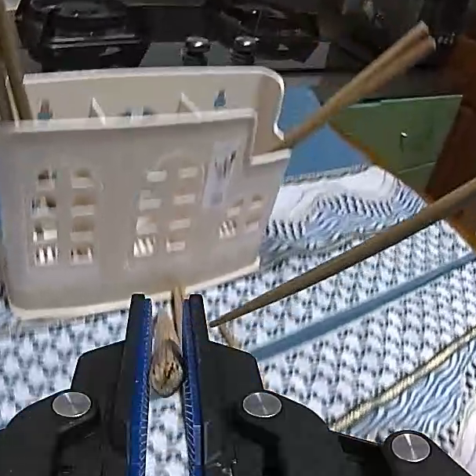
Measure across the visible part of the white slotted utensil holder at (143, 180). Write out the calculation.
True size: about 15.0 cm
Edge pixels: (132, 70), (152, 294)
Size in pixels = sqrt((152 - 132)^2 + (294 - 70)^2) = 225 px
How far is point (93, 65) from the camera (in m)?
0.774
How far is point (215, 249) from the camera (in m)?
0.332
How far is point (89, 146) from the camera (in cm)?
24.3
